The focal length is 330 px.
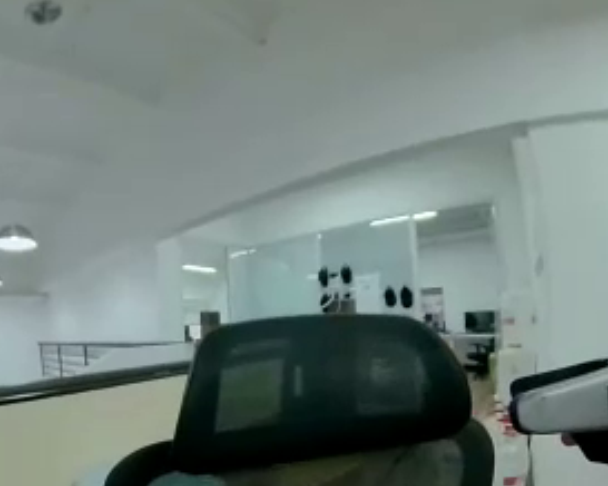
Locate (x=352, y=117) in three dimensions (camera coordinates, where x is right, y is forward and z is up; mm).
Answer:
(338, 2370, 856)

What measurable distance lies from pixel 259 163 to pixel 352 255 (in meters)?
2.013

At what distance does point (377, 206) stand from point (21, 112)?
401.1cm

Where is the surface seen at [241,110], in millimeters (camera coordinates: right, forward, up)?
(-500, 2918, 1153)

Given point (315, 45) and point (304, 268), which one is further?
point (304, 268)

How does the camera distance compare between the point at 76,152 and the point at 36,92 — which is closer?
the point at 36,92

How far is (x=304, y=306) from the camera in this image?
461.2 centimetres

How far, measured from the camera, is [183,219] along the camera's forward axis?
317.3 centimetres

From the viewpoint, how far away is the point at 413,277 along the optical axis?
391.1cm

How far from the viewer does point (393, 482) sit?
34.2 centimetres

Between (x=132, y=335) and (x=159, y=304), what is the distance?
830 millimetres

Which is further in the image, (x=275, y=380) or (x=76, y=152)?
(x=76, y=152)

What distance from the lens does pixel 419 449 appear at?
1.226 feet

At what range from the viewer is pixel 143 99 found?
343.1 centimetres

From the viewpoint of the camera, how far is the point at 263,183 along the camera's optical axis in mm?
2700

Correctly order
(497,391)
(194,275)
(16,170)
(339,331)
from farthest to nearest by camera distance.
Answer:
(194,275) > (16,170) > (497,391) > (339,331)

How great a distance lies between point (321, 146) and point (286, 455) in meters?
2.342

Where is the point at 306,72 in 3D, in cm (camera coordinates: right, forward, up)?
(4.4, 260.7, 130.2)

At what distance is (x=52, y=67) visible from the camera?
2.580 meters

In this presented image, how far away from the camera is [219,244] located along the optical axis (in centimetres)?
504.9

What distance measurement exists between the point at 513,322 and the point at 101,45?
162.75 inches

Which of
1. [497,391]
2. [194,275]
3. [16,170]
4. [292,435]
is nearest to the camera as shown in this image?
[292,435]

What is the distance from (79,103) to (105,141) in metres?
0.798
